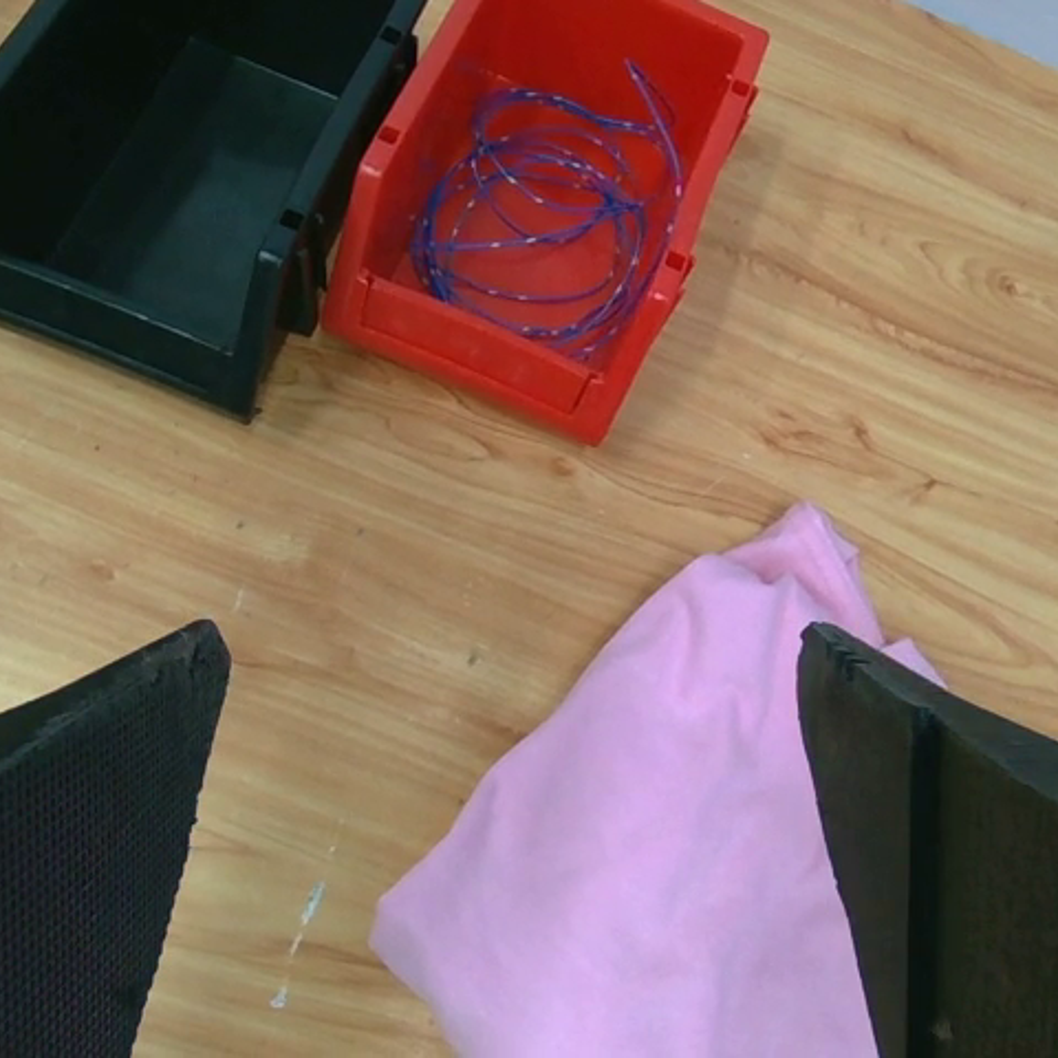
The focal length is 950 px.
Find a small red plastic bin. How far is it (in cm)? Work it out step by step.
Pixel: (508, 364)
Endpoints: (389, 114), (695, 245)
Size in pixels = √((695 - 389)² + (245 - 114)²) = 333 px
True size ≈ 12.1 cm
Distance = focal length · true size / size in pixels = 950 · 12.1 / 333 = 34.5 cm
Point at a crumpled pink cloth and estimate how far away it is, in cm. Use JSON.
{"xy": [662, 860], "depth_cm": 33.2}
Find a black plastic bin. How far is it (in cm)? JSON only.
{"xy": [100, 298], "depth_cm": 33.7}
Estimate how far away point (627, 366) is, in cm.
36.0
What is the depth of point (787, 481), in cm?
41.8
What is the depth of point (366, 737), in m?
0.35
